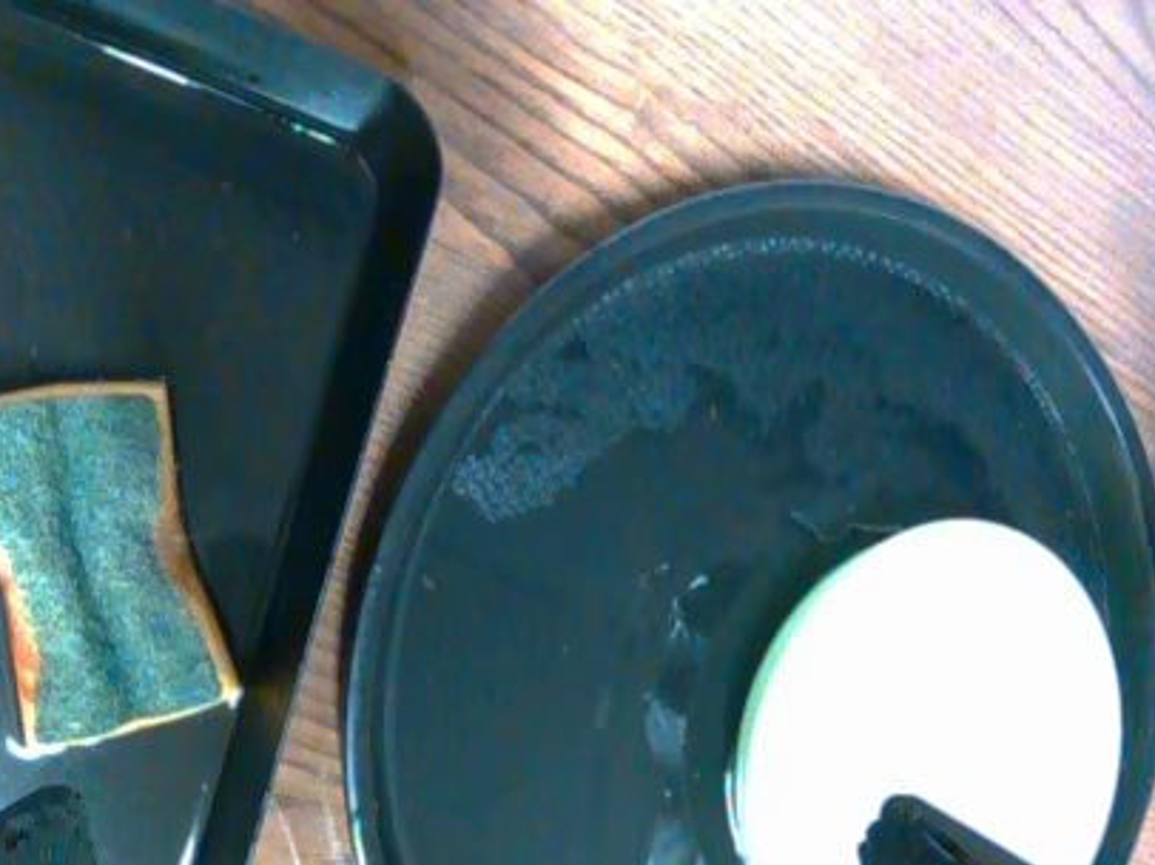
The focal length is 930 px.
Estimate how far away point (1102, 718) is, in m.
0.385
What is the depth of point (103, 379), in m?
0.258
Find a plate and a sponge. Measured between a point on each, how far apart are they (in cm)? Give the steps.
Plate: pixel (957, 687), depth ~ 36.8 cm
Sponge: pixel (89, 564), depth ~ 24.1 cm
Offset in the image plane ~ 29.9 cm
Depth offset = 36.8 - 24.1 = 12.7 cm
Total distance = sqrt(offset in the image plane**2 + depth offset**2) = sqrt(29.9**2 + 12.7**2) = 32.5 cm
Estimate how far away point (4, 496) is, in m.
0.230
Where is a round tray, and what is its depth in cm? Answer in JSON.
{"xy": [701, 374], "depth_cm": 32.7}
